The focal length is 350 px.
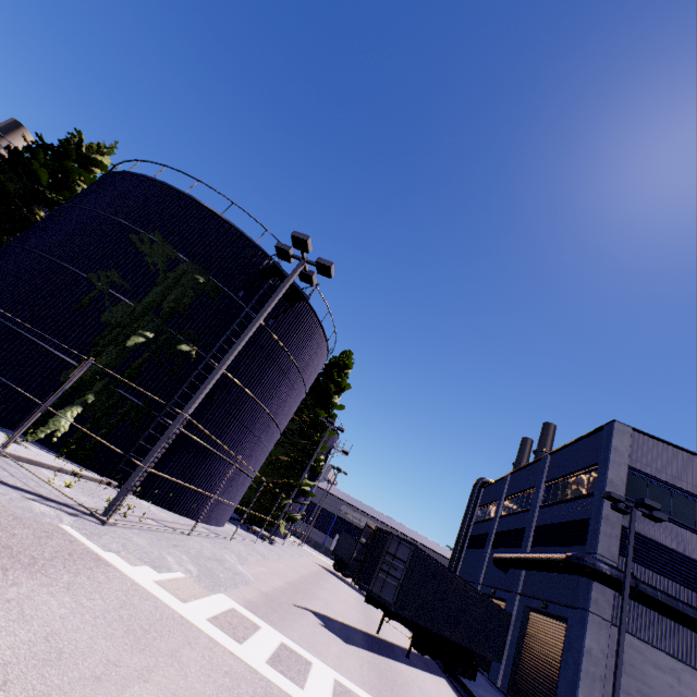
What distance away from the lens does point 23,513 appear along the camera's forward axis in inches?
267

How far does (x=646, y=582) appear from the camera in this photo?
16500 millimetres

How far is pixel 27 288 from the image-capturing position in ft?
46.3

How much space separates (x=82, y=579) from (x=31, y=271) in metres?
14.4

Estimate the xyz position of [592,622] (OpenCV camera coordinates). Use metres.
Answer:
(10.95, 12.27, 15.61)

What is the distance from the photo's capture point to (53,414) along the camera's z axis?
12695 mm

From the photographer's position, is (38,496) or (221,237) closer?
(38,496)

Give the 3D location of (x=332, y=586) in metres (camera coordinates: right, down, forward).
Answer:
(-1.06, 15.91, 23.30)

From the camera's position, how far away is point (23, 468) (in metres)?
9.10

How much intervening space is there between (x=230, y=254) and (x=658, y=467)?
25.5 m

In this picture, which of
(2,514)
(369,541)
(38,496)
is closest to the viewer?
(2,514)

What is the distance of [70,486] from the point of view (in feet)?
32.9

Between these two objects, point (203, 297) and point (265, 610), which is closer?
point (265, 610)

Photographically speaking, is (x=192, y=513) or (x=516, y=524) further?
(x=516, y=524)

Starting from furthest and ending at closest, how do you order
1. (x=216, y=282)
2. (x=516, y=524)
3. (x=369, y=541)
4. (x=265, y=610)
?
(x=516, y=524), (x=216, y=282), (x=369, y=541), (x=265, y=610)

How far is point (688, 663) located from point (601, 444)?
958 cm

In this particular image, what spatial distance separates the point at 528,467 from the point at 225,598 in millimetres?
28825

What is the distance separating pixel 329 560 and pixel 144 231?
49.1 metres

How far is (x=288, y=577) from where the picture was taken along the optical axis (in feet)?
55.1

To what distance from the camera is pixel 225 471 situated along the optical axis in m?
17.3

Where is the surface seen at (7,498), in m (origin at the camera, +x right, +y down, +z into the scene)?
(-6.83, 2.99, 6.97)

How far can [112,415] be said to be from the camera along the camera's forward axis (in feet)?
44.5

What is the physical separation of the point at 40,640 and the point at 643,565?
23073mm
